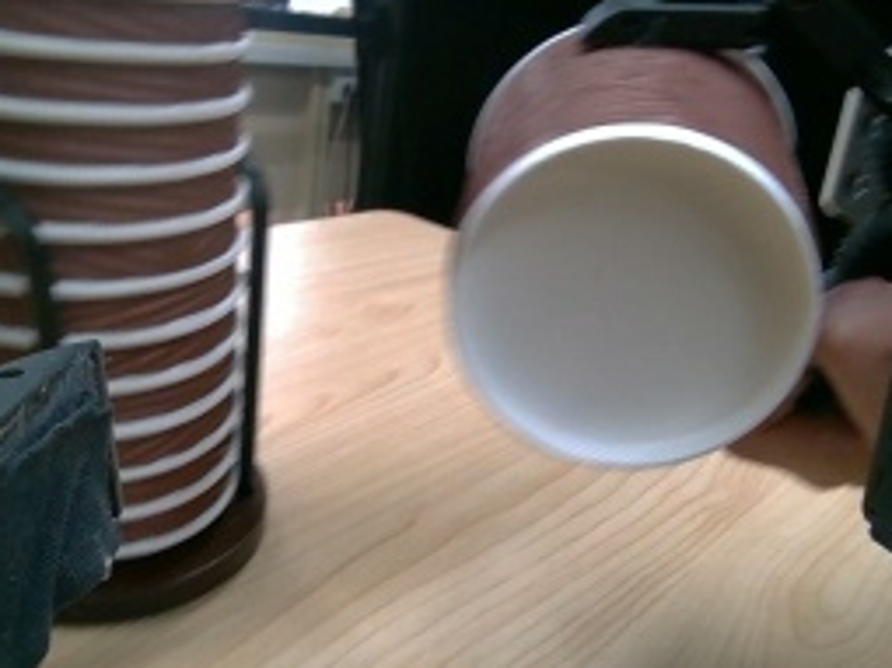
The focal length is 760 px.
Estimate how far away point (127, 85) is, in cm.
17.1
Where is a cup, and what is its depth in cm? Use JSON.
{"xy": [638, 267], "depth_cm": 13.5}
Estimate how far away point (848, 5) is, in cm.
15.6
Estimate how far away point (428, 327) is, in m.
0.47
